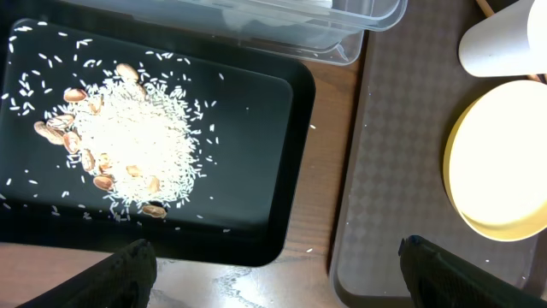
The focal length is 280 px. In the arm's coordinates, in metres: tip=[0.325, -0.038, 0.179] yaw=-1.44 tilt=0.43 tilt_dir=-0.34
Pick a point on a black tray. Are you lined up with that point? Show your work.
Black tray: pixel (262, 93)
Where the gripper would land: (236, 174)
Offset right in the picture ≈ 0.026 m
Offset up in the picture ≈ 0.079 m
Picture right, in the arm's axes = (cos(yaw), sin(yaw)) = (cos(-1.44), sin(-1.44)) = (0.130, -0.991)
Picture up, in the arm's axes = (-sin(yaw), cos(yaw)) = (0.991, 0.130)
Move = offset right × picture right + offset up × picture up = 0.026 × (0.130, -0.991) + 0.079 × (0.991, 0.130) = (0.082, -0.015) m
Target = tip + move = (0.325, -0.038) + (0.082, -0.015) = (0.407, -0.053) m
Distance to move = √(0.082² + (-0.015)²) = 0.083 m
Lined up (within 0.02 m)? 0.083 ≥ 0.02, so no
